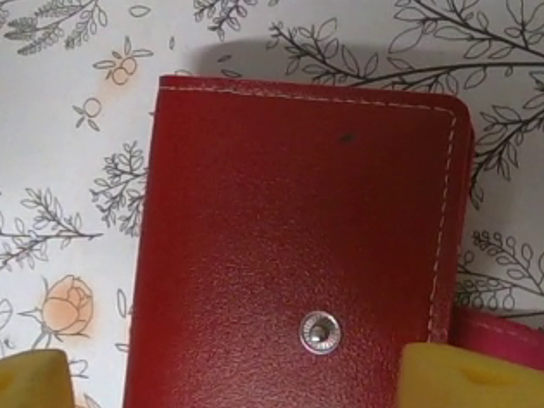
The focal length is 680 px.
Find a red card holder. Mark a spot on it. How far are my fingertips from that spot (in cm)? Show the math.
Where the fingertips would meet: at (236, 377), depth ≈ 9.3 cm
Red card holder: at (301, 199), depth ≈ 14.2 cm
Ahead = object depth - fingertip depth = 14.2 - 9.3 = 4.9 cm
Right of the fingertips ≈ 1.4 cm
Down from the fingertips ≈ -1.9 cm
Distance = √(ahead² + right² + down²) = √(4.9² + 1.4² + (-1.9)²) = 5.4 cm
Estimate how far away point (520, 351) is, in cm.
12.9
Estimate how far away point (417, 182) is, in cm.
13.4
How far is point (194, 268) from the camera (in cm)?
15.0
